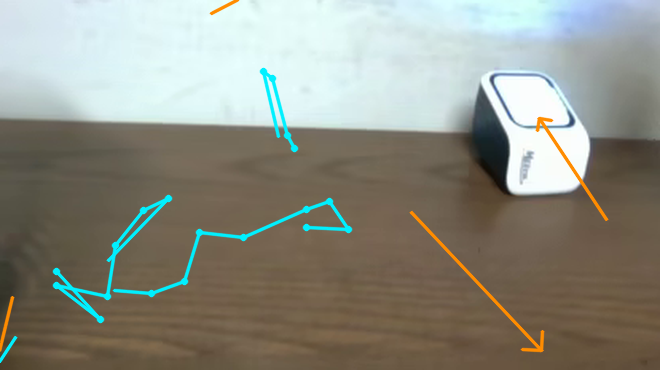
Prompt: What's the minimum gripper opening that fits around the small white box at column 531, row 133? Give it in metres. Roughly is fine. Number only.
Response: 0.12

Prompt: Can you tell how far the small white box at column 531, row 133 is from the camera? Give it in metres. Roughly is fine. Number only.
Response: 0.49

